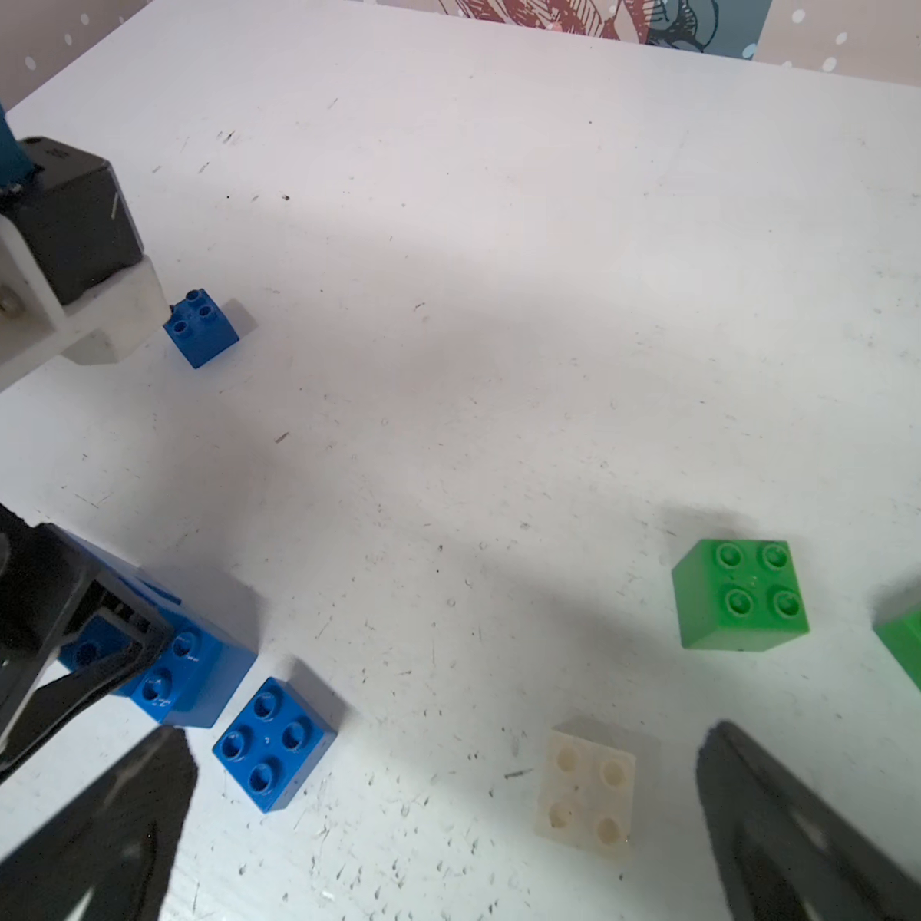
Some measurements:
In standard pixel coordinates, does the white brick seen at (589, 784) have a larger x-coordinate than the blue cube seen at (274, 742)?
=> Yes
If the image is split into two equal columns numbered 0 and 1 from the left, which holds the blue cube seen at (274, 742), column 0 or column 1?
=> Column 0
